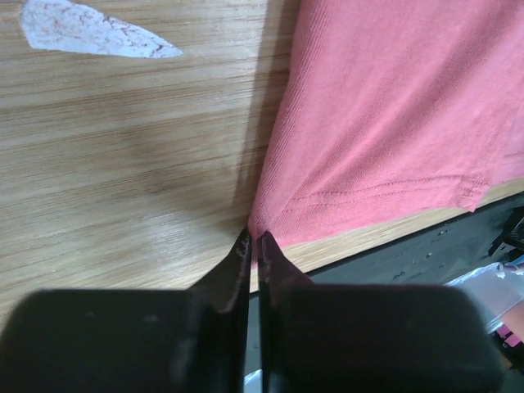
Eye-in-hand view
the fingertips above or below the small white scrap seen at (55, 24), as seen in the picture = below
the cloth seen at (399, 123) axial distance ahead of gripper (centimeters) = 3.4
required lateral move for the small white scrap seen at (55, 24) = left
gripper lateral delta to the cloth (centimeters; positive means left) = -6.4
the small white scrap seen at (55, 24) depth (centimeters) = 7.3
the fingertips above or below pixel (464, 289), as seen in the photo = above
